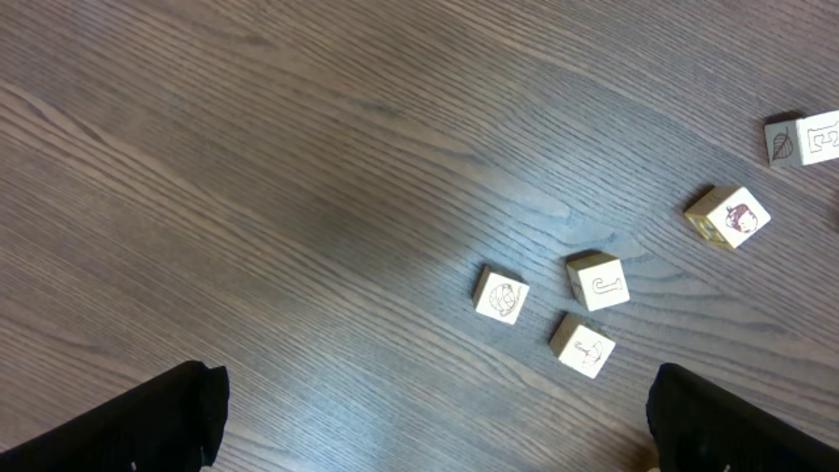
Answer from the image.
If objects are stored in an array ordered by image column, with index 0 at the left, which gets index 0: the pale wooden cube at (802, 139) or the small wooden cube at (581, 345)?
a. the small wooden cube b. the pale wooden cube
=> a
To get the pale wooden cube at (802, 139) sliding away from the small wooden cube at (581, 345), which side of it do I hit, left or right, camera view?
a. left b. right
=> a
